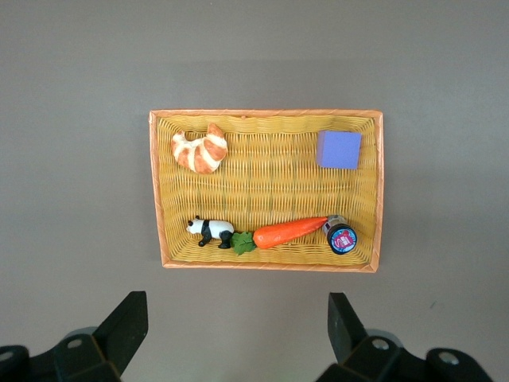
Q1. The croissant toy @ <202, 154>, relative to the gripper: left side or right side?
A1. left

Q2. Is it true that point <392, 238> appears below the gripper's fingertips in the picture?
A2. no

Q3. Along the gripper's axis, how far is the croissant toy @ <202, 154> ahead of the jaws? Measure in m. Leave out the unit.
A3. 0.389

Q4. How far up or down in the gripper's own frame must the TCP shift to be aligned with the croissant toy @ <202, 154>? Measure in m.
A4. up: 0.098

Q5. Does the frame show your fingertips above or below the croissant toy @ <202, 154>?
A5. below

